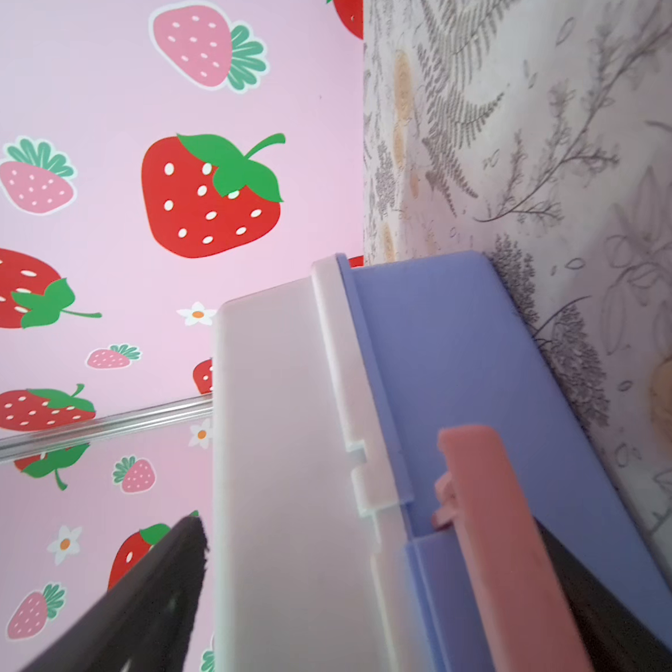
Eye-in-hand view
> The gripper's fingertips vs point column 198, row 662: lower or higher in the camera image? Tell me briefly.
In the camera image, the gripper's fingertips appear higher than point column 198, row 662.
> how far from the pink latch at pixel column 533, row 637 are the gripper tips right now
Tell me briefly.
approx 4.5 centimeters
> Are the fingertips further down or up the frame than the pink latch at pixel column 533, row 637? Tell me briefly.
The fingertips are further up in the frame.
